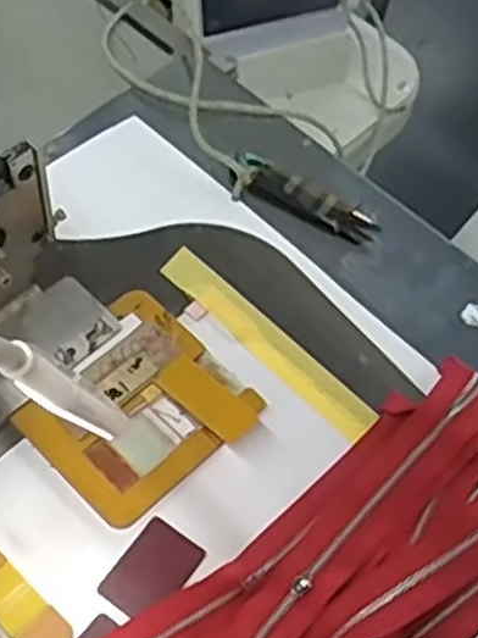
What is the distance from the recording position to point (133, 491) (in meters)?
0.432

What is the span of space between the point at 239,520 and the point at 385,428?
0.102 m

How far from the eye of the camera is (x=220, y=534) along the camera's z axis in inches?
16.85

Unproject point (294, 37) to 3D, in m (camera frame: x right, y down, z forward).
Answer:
(0.045, -0.243, 0.764)

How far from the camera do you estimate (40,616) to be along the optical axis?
39.0cm

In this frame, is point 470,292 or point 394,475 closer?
point 394,475

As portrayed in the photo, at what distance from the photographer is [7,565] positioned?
1.322ft

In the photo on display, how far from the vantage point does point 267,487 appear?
1.463ft

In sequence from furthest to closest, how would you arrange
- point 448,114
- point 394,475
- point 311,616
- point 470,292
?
point 448,114 > point 470,292 > point 394,475 > point 311,616

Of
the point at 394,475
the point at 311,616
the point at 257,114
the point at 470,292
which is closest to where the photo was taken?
the point at 311,616

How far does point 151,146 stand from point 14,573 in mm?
303

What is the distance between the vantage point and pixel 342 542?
426mm

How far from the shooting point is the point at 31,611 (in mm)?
391

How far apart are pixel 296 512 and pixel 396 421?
3.17 inches

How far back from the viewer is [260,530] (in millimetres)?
435

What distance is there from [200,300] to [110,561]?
0.171 meters

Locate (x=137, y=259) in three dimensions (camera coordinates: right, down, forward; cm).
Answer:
(-6.5, -3.7, 51.9)

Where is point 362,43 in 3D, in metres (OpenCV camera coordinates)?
(0.110, -0.251, 0.814)

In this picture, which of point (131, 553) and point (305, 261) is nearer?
point (131, 553)

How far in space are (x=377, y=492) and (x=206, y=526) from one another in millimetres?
94

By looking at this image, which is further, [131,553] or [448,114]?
[448,114]

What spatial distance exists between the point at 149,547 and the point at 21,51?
39.0cm

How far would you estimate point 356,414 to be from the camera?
47.7 centimetres
